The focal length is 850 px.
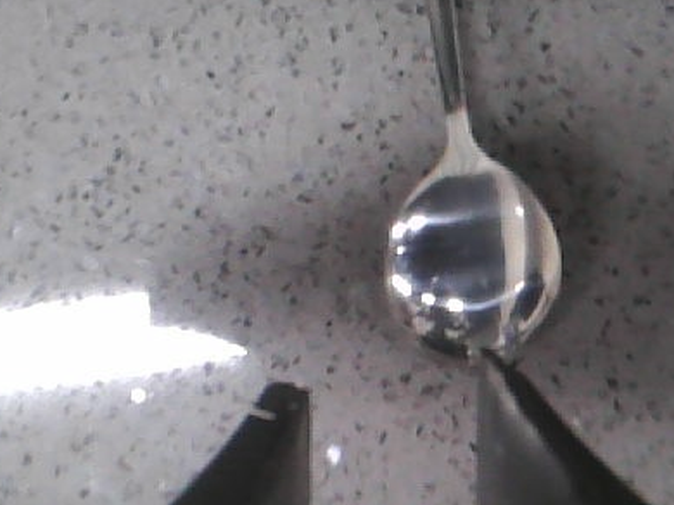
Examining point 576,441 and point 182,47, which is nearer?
point 576,441

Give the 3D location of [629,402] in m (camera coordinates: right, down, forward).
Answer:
(0.064, 0.033, 0.186)

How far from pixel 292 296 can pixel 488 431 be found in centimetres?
8.4

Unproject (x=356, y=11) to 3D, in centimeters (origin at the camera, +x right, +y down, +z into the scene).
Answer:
(0.4, -5.1, 17.6)

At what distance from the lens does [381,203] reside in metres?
0.18

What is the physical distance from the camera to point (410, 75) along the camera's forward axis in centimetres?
17.8

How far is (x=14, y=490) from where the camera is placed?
7.52 inches

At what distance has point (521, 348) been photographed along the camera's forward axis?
18.5 cm

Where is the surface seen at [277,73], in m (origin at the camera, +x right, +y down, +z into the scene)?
(-0.013, -0.038, 0.178)

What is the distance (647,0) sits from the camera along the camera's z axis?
0.574ft

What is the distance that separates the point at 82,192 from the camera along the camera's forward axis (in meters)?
0.18

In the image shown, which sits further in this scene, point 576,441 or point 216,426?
point 216,426

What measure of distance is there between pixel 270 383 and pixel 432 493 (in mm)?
43

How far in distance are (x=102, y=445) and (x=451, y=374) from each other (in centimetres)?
7.7

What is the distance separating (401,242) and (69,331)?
0.239 feet

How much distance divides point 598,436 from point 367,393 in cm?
5.2

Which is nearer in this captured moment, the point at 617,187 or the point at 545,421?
the point at 545,421

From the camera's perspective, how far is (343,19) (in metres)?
0.18

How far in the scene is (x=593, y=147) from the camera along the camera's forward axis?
0.589 ft

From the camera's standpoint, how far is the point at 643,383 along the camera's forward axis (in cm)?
18.6

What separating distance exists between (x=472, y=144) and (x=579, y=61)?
0.03m
